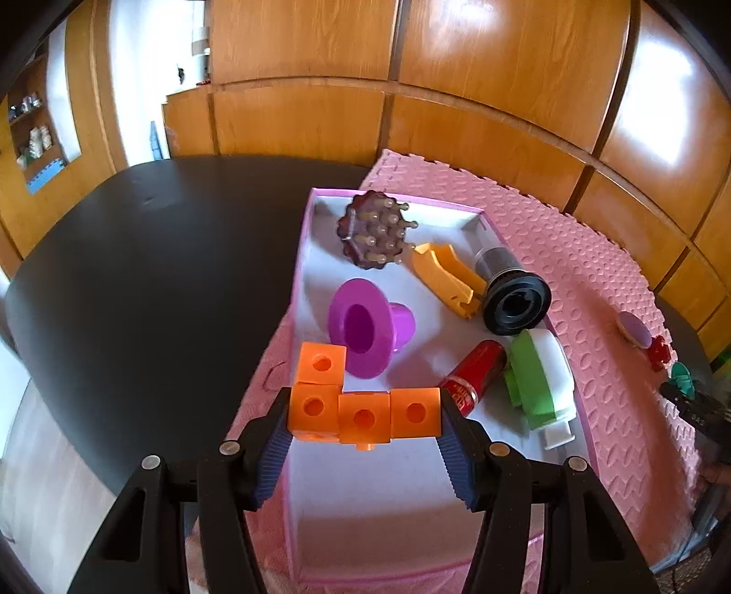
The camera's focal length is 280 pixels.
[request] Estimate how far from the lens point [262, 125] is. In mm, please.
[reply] 439mm.
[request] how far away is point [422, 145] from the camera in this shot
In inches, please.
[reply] 16.3in.
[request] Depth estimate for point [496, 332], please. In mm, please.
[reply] 201mm.
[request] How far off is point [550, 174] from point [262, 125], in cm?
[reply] 55.6cm.
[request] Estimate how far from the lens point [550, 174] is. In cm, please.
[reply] 37.2cm.
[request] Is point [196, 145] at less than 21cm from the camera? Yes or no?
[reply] No.
